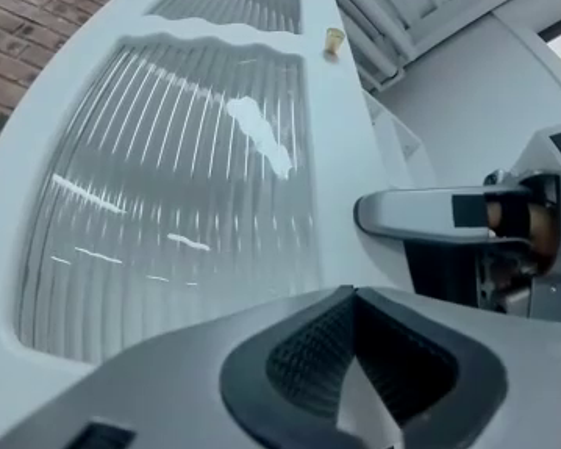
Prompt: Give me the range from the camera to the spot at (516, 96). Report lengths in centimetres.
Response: 67.1 cm.

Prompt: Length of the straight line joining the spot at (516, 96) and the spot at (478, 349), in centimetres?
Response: 142.7 cm.

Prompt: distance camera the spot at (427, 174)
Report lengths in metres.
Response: 0.787 m.

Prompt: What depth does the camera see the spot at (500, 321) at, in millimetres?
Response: 56 mm.

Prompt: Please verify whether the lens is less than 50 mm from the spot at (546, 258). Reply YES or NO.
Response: NO.

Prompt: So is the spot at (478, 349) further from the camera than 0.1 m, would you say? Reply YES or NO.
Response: NO.

